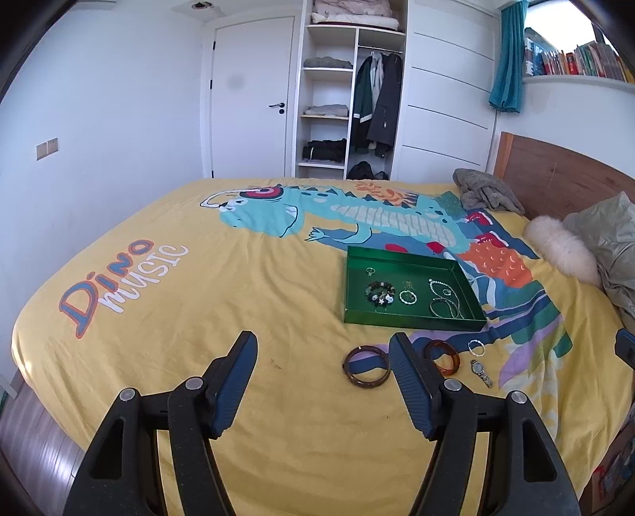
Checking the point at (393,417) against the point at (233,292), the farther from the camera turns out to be the point at (233,292).
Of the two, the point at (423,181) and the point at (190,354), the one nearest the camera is the point at (190,354).
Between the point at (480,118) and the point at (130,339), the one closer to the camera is the point at (130,339).
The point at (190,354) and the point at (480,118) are 2019 millimeters apart.
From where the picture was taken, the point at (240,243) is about 625 millimeters away.
